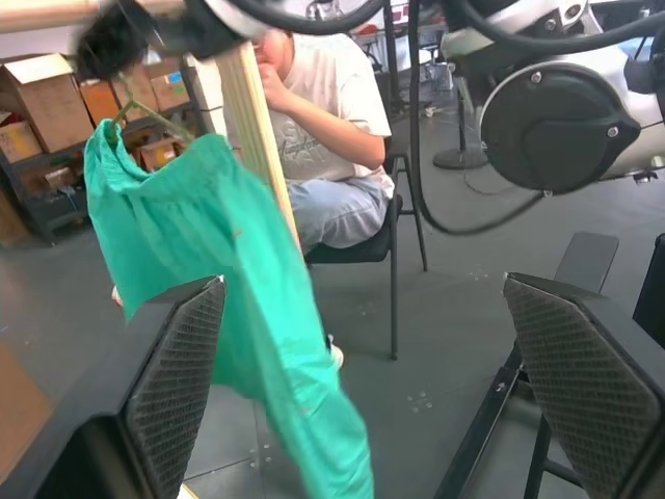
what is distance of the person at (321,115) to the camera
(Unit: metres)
About 0.930 m
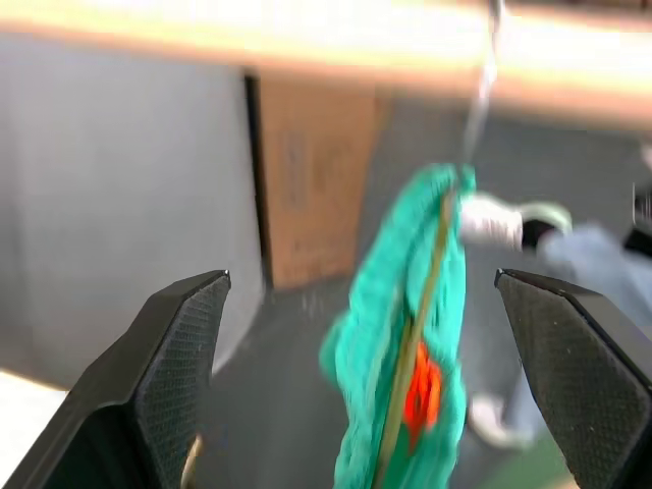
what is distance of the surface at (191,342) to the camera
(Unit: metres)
About 0.081 m
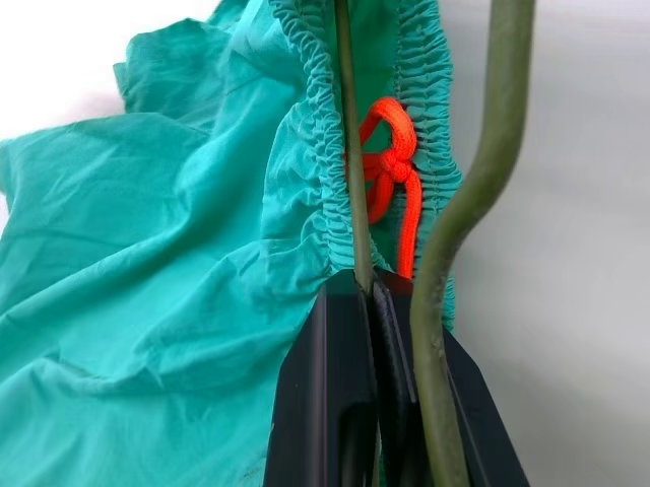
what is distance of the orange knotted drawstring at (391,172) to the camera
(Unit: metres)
About 0.104 m
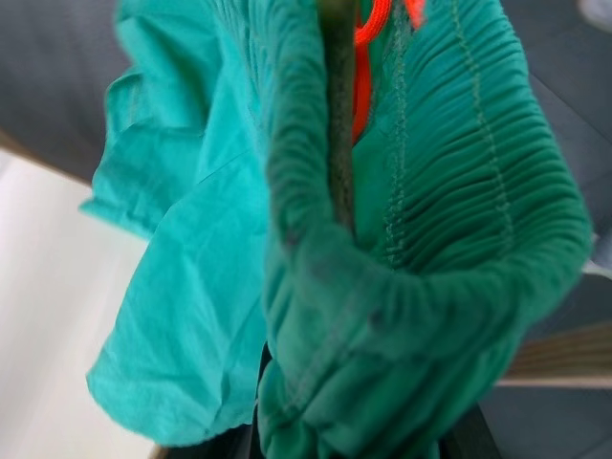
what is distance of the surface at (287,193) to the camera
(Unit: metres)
About 0.070 m
